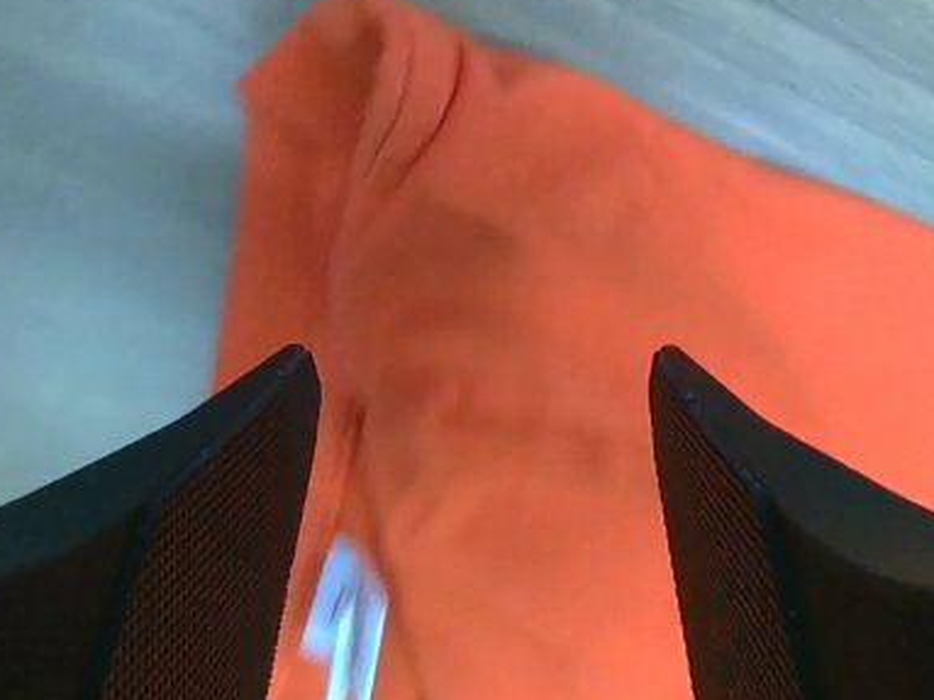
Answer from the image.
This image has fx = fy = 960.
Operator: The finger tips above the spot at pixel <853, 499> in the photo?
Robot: Yes.
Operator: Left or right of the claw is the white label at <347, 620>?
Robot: Left, that's it.
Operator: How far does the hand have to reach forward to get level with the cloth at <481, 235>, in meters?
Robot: Approximately 0.037 m.
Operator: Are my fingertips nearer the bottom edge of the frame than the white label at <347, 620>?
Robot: No.
